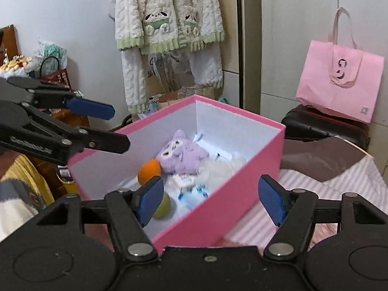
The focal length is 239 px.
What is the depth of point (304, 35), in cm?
90.7
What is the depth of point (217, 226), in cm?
28.8
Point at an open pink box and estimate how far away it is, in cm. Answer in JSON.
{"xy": [239, 182], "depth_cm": 29.1}
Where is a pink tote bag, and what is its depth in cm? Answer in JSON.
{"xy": [339, 85], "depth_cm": 78.6}
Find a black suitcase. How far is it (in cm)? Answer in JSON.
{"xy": [322, 126], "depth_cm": 83.0}
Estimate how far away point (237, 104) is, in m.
1.461
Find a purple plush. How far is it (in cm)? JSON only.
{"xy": [181, 153], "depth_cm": 40.4}
